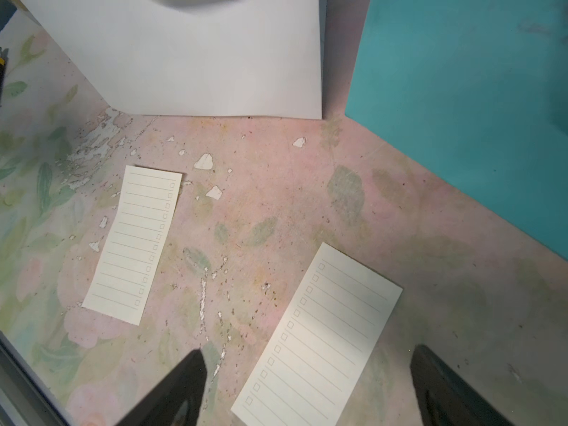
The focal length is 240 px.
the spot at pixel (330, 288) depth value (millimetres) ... 188
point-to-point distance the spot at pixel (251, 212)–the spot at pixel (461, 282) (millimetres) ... 177
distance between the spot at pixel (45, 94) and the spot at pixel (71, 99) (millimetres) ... 56
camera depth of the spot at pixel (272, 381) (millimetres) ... 183
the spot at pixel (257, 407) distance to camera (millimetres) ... 181
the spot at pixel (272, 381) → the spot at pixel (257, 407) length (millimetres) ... 20
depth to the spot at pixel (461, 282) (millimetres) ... 163
